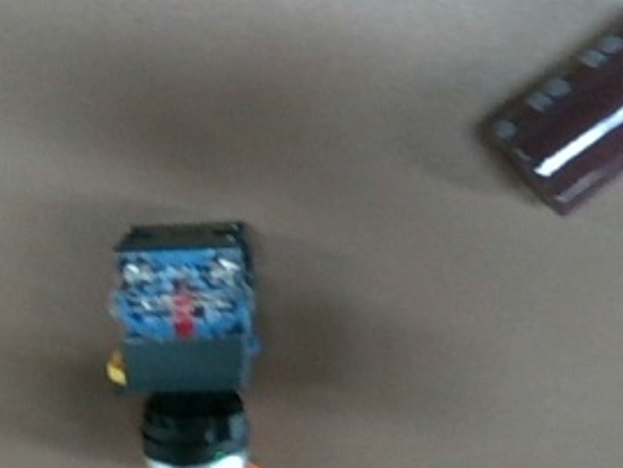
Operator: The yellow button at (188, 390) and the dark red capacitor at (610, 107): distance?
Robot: roughly 13 centimetres
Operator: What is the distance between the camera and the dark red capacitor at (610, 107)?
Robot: roughly 22 centimetres
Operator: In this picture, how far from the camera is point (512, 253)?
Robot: roughly 25 centimetres
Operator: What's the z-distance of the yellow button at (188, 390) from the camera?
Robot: roughly 23 centimetres
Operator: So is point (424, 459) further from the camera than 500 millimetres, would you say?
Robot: nope
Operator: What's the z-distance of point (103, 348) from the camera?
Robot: roughly 26 centimetres
